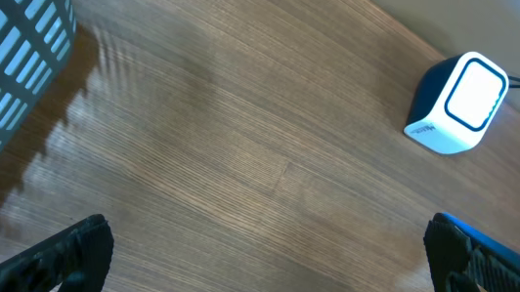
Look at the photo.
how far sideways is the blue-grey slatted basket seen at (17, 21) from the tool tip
163 millimeters to the left.
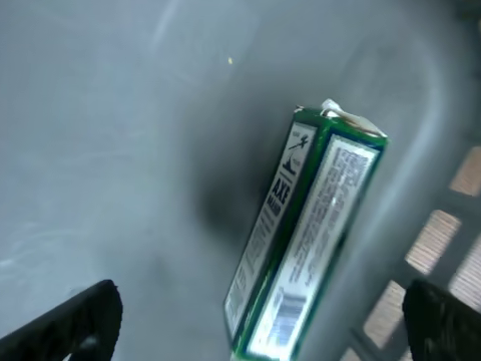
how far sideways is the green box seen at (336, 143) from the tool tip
23 millimeters to the right.
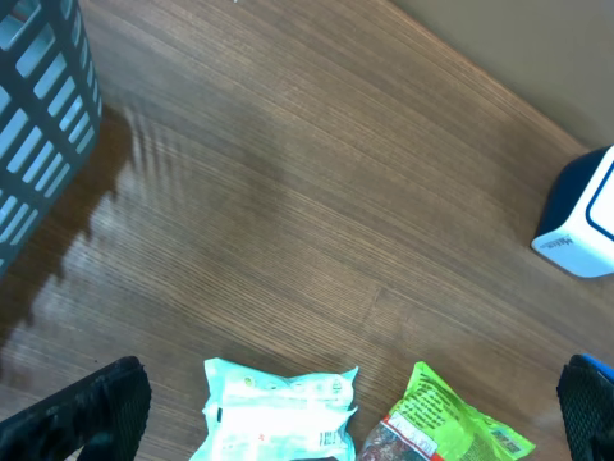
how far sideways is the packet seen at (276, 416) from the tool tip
60 millimeters to the left.
